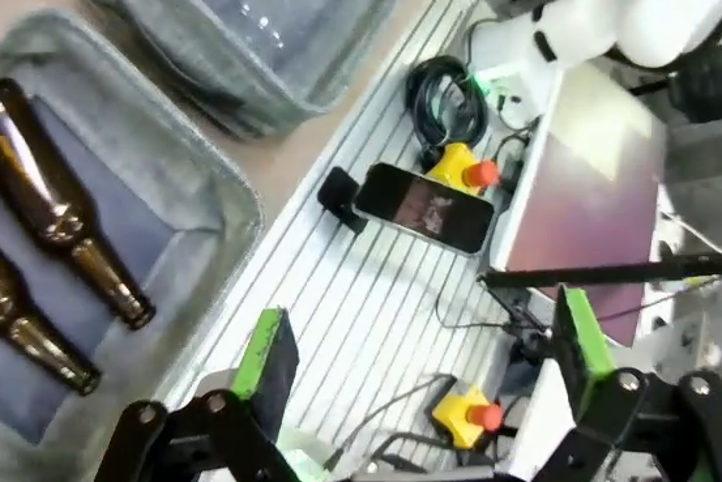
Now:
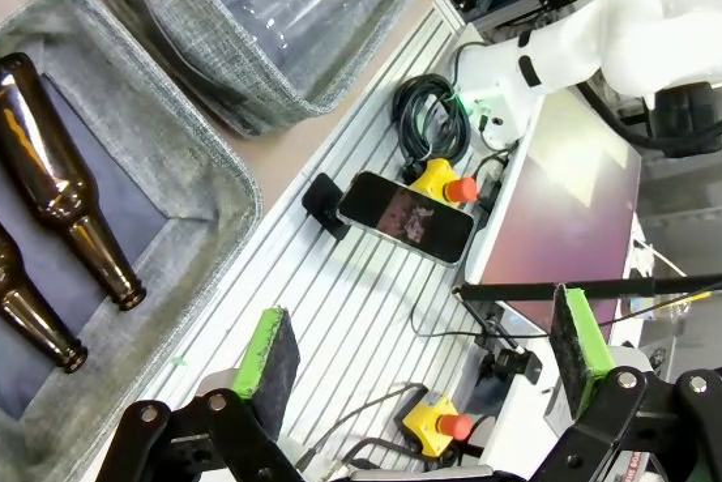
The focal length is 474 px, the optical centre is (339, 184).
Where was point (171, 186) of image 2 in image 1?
[175, 198]
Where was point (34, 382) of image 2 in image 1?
[50, 406]
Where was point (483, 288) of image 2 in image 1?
[508, 274]
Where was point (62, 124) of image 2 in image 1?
[55, 147]
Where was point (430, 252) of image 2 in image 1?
[450, 243]
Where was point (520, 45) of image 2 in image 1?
[534, 20]
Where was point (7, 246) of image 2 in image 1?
[11, 274]
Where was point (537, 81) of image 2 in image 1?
[553, 57]
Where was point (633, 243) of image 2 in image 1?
[660, 216]
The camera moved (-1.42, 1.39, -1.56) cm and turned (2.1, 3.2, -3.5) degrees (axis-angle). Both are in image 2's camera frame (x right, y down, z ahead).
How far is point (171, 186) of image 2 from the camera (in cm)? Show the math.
Match in image 1: (175, 198)
Lens distortion: small
Corrected for the turn = (175, 198) rotated by (-2.1, -3.2, 3.5) degrees = (143, 205)
Shift in x = 143 - 171 = -28 px
Pixels from centre = 143 - 339 = -196 px
Depth = (focal length * move right - pixels from centre * move ahead) / shift = (474 * (-1.42) - (-196) * (-1.56)) / (-28) = (-673.08 - 305.76) / (-28) = -978.84 / (-28) = 35.0 cm
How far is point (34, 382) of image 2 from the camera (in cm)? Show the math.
Match in image 1: (50, 406)
Lens distortion: too large to triangulate
Depth: about 27.3 cm
